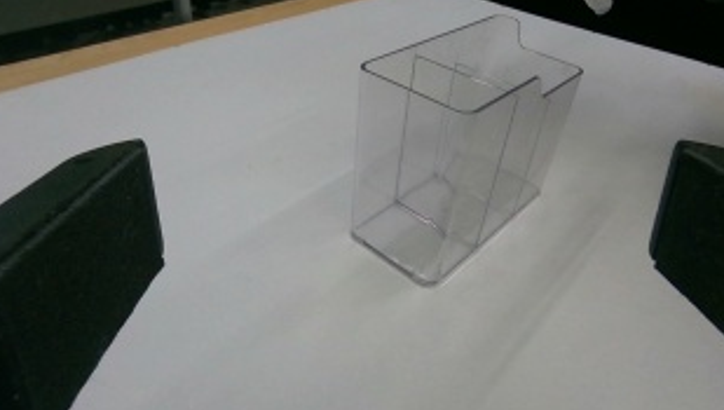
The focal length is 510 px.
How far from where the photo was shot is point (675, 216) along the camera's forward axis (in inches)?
3.51

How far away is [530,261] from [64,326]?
0.257 metres

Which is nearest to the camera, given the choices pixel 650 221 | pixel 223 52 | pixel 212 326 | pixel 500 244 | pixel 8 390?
pixel 8 390

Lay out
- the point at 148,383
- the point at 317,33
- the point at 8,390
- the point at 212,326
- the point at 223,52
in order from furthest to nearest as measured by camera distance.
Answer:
the point at 317,33
the point at 223,52
the point at 212,326
the point at 148,383
the point at 8,390

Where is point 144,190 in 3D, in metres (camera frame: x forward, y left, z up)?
(0.082, 0.035, 0.002)

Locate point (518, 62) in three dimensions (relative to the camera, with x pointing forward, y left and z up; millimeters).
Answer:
(304, -95, 87)

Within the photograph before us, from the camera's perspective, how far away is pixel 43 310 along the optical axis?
0.061 m

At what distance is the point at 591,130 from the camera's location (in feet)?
1.357

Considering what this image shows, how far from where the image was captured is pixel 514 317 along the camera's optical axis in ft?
0.830

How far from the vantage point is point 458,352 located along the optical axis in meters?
0.234

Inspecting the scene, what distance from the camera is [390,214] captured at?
262mm

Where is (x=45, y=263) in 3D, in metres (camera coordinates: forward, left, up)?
(0.061, 0.038, -0.007)

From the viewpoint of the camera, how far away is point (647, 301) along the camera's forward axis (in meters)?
0.266

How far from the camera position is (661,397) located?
22.1 centimetres

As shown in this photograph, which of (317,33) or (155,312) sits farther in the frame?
(317,33)

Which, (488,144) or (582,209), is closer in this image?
(488,144)

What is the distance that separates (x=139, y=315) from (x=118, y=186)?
186 mm

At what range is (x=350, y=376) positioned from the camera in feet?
0.729

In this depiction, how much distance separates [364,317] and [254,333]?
5.2 centimetres

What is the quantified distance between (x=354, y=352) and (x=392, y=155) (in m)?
0.092

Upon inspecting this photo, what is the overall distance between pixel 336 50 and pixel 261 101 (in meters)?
0.136

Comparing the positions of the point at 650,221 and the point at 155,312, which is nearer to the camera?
the point at 155,312

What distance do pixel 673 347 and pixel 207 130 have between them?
0.319m
